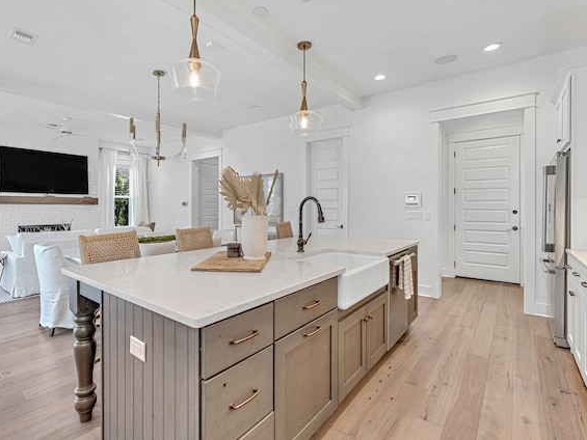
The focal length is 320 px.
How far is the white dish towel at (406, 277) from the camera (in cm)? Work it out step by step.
Opposite edges: (404, 255), (406, 299)
Real span ~ 35.2 cm
Span in the image = sqrt((406 - 404)**2 + (299 - 255)**2) = 44 px
Distance = focal length * real span / span in the image = 320 * 35.2 / 44 = 256.0 cm
